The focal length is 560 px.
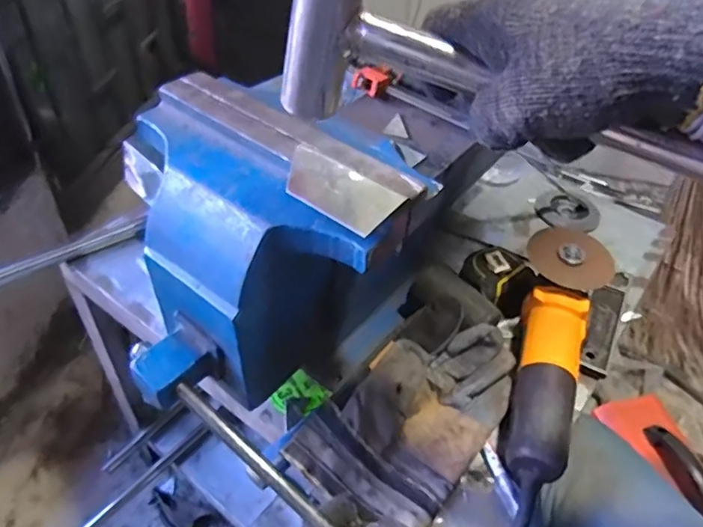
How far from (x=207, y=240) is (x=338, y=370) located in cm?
24.6

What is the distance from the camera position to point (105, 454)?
3.573 feet

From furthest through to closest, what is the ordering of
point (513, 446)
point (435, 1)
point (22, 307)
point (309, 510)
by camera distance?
point (435, 1) → point (22, 307) → point (513, 446) → point (309, 510)

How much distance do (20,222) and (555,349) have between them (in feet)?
3.187

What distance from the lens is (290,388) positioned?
23.28 inches

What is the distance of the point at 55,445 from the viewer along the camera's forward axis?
1.083 metres

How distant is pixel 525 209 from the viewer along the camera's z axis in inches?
32.83

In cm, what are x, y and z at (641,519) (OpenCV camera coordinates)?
(27.3, 24.2, 52.8)

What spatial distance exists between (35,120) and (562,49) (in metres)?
1.162

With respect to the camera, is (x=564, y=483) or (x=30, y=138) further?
(x=30, y=138)

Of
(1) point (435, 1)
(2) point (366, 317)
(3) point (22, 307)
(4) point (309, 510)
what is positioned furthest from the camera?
(1) point (435, 1)

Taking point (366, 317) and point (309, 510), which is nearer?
point (309, 510)

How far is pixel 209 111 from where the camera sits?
47.2 cm

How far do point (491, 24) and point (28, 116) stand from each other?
111.1 cm

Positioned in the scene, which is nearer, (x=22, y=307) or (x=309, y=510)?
(x=309, y=510)

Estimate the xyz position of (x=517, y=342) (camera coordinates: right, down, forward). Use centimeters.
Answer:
(19.5, 9.3, 65.7)

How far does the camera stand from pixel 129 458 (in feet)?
3.463

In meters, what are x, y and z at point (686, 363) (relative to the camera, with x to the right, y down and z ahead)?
(0.794, 0.237, 1.325)

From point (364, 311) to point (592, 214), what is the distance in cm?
40.8

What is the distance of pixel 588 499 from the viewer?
55.2cm

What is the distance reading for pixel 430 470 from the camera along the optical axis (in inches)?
20.73

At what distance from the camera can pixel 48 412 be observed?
1125mm

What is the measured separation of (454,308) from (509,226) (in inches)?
11.12
